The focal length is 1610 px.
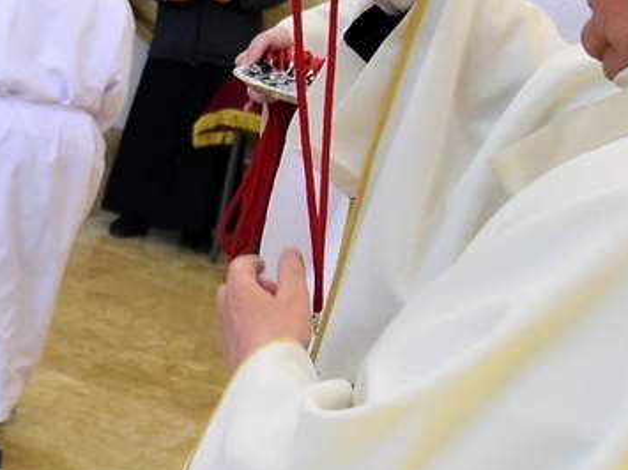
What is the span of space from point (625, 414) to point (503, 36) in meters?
0.86

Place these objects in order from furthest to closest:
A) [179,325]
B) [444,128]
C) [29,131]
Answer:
[179,325]
[29,131]
[444,128]

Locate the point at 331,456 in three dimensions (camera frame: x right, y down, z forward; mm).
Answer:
(17, 211, 1527)

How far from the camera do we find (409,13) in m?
2.13

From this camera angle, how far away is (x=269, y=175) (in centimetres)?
226

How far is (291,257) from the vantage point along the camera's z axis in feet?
6.06

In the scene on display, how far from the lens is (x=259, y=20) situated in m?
7.64

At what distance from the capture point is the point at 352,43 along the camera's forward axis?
222 cm

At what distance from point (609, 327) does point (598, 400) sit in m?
0.07

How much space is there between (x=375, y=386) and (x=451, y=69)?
2.20 feet

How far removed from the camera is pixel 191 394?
17.6ft

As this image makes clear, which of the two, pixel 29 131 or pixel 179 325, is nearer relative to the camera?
pixel 29 131

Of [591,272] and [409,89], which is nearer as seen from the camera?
[591,272]

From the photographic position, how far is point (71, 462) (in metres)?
4.63

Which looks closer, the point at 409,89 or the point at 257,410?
the point at 257,410

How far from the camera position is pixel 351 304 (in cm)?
207

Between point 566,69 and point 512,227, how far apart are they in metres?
0.56

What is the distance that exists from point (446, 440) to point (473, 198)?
0.54 metres

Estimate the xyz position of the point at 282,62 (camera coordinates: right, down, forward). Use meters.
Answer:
(-0.05, -0.28, 2.57)

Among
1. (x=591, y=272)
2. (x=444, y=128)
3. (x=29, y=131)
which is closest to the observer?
(x=591, y=272)

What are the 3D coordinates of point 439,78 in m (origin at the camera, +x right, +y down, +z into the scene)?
(0.16, -0.20, 2.10)

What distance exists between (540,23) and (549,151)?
1.70ft

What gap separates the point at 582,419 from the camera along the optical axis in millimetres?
1455
